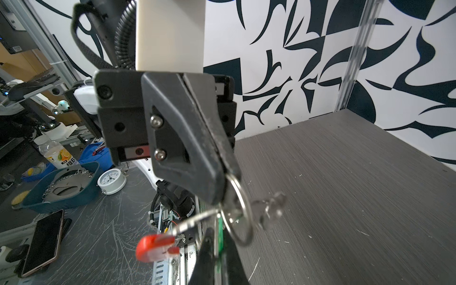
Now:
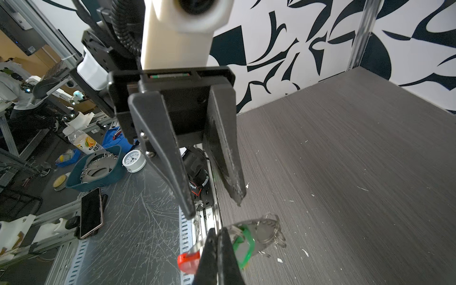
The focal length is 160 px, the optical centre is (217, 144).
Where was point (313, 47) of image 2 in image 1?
[305, 86]
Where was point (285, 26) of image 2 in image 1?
[280, 64]
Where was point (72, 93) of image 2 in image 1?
[57, 102]
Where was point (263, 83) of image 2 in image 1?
[257, 114]
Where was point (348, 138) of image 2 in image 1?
[343, 175]
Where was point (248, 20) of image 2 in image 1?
[247, 54]
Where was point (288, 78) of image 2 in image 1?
[281, 112]
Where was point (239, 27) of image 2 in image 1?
[238, 59]
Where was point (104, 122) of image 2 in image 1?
[87, 136]
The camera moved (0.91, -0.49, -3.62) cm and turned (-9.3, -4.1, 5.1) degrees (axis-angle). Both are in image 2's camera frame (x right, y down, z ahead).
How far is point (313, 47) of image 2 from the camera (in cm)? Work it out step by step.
Match in image 1: (305, 86)
Lens distortion: small, but non-square pixels can throw off triangulation
Depth: about 65.4 cm
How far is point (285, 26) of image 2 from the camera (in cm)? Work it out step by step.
Match in image 1: (280, 64)
Lens distortion: small, but non-square pixels can throw off triangulation
Depth: about 58.1 cm
